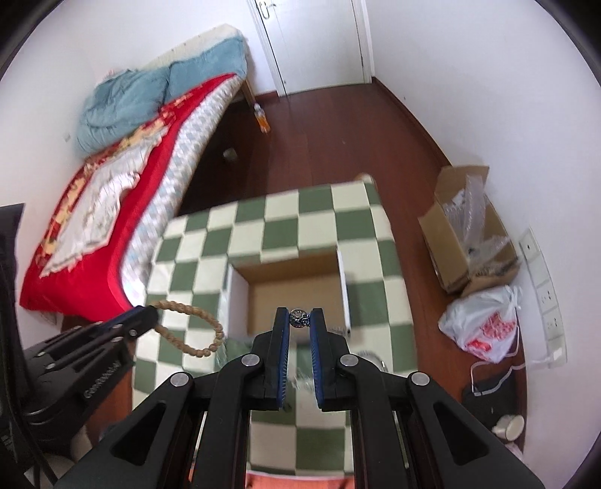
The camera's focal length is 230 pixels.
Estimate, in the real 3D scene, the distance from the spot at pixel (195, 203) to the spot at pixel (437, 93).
They're about 153.6cm apart.
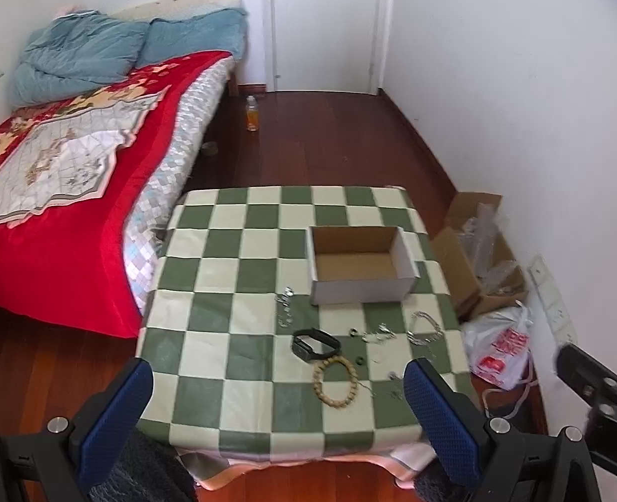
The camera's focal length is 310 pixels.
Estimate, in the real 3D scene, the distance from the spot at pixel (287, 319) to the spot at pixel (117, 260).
They're about 38.7cm apart.
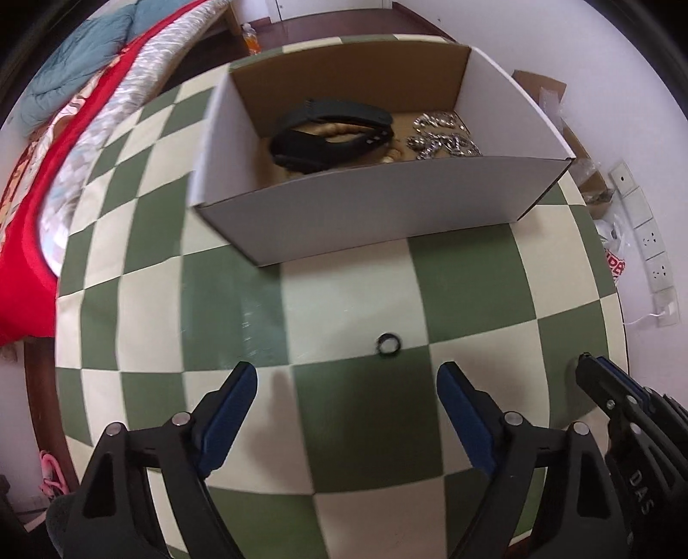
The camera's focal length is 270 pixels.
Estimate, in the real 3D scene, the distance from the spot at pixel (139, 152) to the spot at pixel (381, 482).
They're about 38.8cm apart.
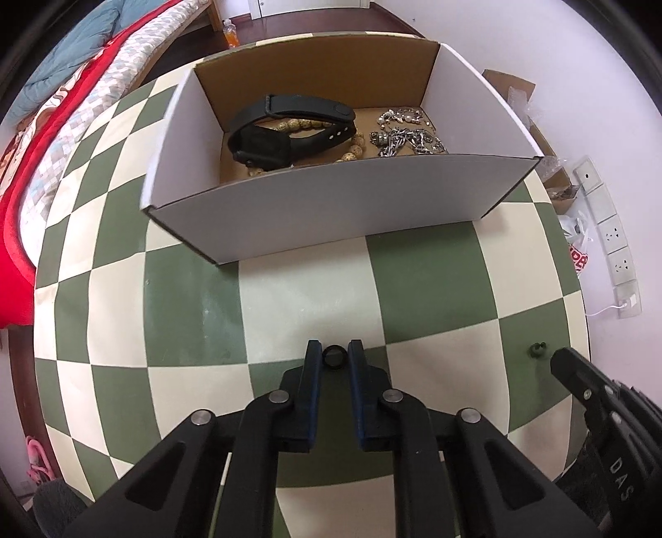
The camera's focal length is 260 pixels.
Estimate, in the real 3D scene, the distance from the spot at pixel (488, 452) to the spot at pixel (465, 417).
They're about 1.5cm apart.
